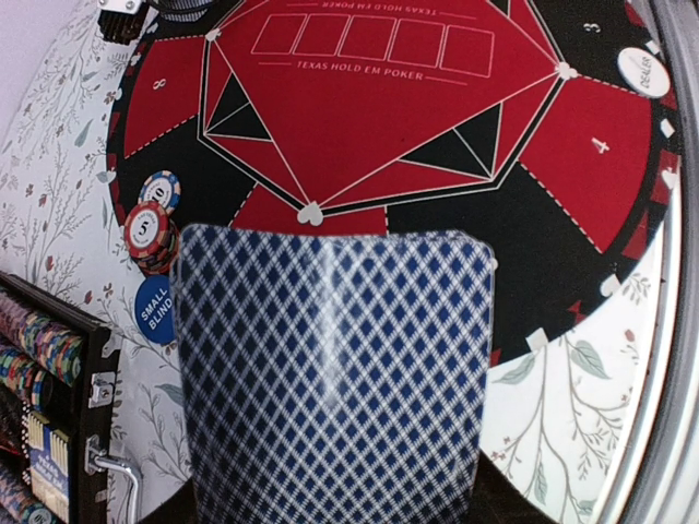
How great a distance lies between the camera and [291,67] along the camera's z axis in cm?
25.2

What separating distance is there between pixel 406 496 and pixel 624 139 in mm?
255

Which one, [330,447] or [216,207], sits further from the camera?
[216,207]

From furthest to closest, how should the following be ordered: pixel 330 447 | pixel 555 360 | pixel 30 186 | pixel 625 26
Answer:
1. pixel 30 186
2. pixel 625 26
3. pixel 555 360
4. pixel 330 447

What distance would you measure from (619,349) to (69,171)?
1.543ft

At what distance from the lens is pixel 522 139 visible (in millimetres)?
210

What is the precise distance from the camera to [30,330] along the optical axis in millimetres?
214

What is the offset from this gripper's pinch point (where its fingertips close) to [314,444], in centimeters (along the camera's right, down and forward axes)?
(-0.6, -1.9, -3.4)

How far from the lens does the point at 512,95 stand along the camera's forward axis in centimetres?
21.6

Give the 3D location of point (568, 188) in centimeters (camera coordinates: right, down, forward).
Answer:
(13.7, -4.2, 19.9)

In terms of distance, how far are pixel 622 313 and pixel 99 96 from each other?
47.8cm

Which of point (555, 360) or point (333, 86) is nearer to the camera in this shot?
point (555, 360)

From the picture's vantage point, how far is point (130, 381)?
0.773 feet

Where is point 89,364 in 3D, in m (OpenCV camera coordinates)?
(-0.178, 0.074, 0.208)

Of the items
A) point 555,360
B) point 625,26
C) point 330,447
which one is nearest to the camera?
point 330,447

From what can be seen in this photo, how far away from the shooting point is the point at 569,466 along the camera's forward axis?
17.1 cm

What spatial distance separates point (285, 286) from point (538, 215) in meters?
0.187

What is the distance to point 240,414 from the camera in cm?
5.8

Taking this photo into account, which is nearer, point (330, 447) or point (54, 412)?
point (330, 447)

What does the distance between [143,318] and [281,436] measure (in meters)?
0.222

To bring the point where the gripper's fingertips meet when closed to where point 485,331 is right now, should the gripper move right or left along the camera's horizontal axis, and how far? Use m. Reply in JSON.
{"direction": "right", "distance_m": 0.026}

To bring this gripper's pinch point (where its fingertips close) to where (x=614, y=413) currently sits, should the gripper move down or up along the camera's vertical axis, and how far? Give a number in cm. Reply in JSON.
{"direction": "down", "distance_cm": 4.2}

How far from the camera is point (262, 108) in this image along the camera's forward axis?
250mm

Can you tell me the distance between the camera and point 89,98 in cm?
30.4

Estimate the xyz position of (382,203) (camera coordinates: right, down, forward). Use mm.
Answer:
(22, -32, 220)

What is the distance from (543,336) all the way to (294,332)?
177 mm

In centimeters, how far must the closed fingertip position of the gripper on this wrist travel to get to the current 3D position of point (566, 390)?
15.6
